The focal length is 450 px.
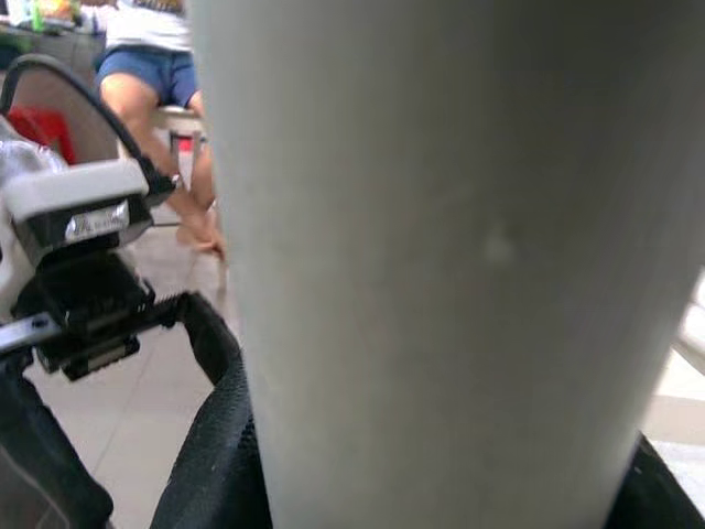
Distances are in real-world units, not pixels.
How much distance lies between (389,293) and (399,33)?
2.5cm

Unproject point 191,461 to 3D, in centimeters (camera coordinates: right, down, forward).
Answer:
(-2.1, 2.7, 6.0)

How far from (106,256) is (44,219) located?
47 millimetres

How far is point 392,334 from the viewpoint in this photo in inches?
1.93

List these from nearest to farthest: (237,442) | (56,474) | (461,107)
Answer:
(461,107) < (237,442) < (56,474)

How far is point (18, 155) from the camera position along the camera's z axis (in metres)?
0.160

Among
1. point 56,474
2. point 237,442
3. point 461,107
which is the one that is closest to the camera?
point 461,107

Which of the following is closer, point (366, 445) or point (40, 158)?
point (366, 445)

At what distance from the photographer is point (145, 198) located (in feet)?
0.579

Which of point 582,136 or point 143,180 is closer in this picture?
point 582,136

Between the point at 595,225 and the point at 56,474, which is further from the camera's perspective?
the point at 56,474

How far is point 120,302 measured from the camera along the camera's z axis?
0.609 feet

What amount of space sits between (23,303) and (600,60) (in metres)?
0.215

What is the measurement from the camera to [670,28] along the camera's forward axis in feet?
0.127

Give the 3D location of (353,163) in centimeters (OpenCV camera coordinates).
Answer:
(0.0, -0.9, 4.4)

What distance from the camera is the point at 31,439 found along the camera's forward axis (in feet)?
0.531

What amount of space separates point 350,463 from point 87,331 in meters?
0.165

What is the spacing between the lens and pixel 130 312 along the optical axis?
0.627 ft

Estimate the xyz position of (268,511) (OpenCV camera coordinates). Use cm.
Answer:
(-1.2, 3.5, 6.2)

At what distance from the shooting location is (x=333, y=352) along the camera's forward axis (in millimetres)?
52

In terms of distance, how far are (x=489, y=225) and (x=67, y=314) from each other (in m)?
0.183

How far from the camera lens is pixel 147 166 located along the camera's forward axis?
18.3cm
